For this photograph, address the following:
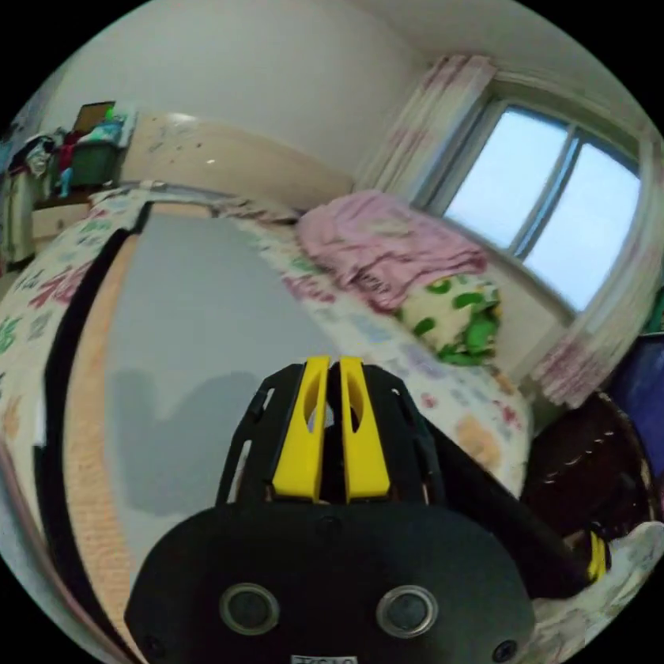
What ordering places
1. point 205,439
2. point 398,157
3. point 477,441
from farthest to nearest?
1. point 398,157
2. point 477,441
3. point 205,439

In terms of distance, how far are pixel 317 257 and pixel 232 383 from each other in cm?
120.7

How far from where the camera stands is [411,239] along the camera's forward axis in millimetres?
1415

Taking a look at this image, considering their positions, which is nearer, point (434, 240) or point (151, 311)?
point (151, 311)

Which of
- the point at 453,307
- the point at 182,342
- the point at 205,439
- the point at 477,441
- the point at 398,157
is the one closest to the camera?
the point at 205,439

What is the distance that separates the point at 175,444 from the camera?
0.288 m

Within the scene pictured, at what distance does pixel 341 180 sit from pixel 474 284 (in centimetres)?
259.7

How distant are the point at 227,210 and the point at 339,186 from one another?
190.3cm

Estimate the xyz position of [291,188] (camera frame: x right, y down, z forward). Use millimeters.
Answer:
(-540, -1918, 2615)

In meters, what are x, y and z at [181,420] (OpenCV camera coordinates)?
(-0.277, 0.155, 0.329)

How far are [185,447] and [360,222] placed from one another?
1.754 m

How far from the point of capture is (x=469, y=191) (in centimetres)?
208.6

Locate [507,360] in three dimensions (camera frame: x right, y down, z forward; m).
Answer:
(1.596, 0.227, 1.635)

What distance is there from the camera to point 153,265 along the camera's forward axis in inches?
26.77

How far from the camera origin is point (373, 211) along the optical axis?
1.738 metres

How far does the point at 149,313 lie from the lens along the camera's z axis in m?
0.498

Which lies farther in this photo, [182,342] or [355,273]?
[355,273]

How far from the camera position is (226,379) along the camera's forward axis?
0.455m

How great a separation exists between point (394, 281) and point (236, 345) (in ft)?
3.289

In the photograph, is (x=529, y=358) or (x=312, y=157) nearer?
(x=529, y=358)

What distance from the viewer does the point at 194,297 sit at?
2.107ft

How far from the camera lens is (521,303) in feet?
5.174

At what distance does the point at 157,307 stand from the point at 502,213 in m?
2.979
